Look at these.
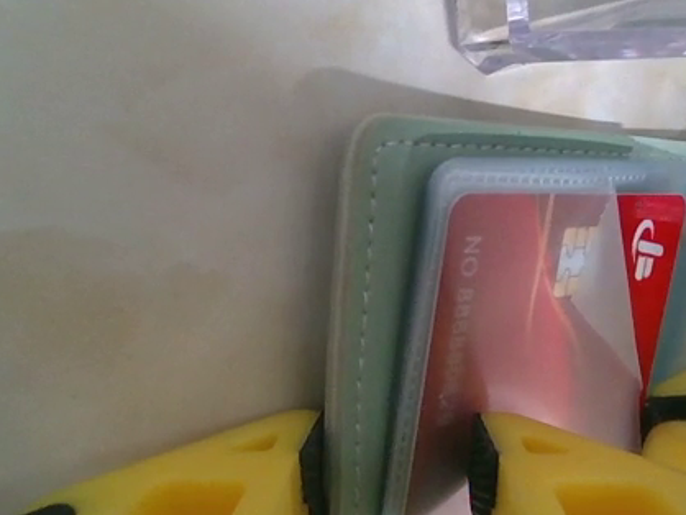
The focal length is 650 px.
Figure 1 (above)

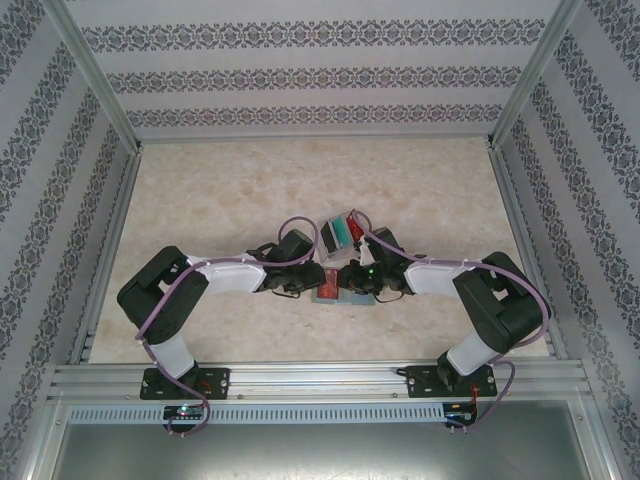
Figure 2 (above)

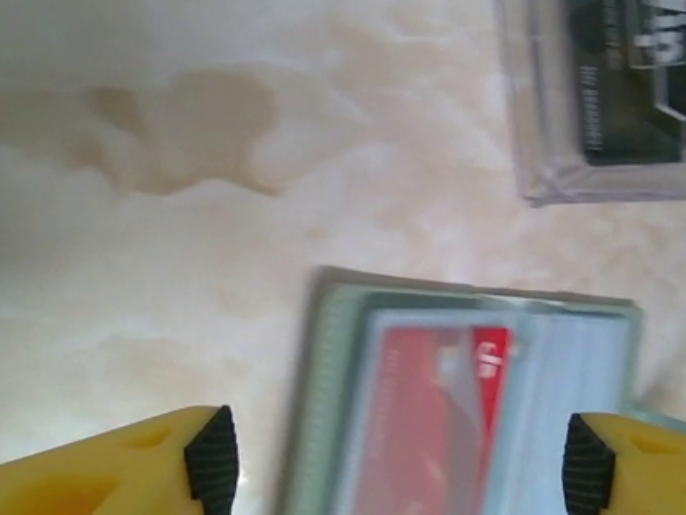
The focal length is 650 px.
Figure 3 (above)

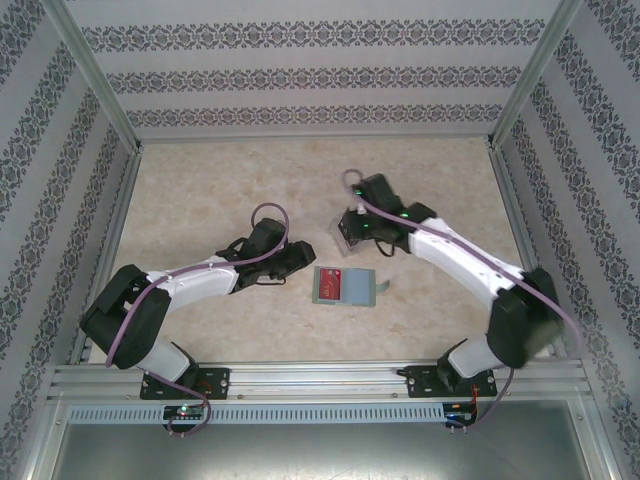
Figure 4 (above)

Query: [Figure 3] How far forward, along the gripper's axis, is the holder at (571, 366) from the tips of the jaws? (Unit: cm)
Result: 10.8 centimeters
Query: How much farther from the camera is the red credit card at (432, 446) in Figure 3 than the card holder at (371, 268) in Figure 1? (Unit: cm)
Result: 9.2 centimeters
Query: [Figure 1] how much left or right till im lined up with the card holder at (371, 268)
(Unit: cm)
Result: left 0.4 centimeters
